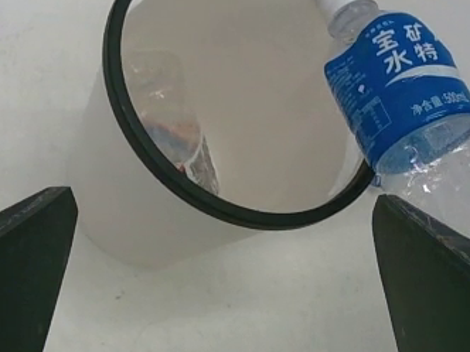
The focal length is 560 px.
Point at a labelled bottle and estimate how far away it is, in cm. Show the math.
Pixel: (402, 95)
Endpoints: (360, 145), (463, 83)
Span in pixels = sqrt((463 - 360)^2 + (145 - 83)^2) = 120 px
Actual span: about 6.1 cm
Depth = focal length * actual span / span in pixels = 560 * 6.1 / 120 = 28.5 cm
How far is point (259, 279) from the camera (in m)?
0.568
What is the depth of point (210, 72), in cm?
44.1
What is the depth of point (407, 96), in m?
0.280
